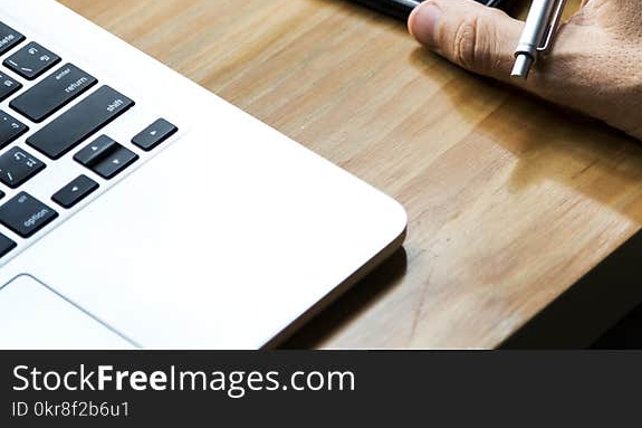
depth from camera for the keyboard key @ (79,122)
about 54.6 centimeters
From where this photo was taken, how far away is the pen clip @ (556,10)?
about 58.3 centimeters
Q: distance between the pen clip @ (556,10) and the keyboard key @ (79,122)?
about 15.0 centimeters
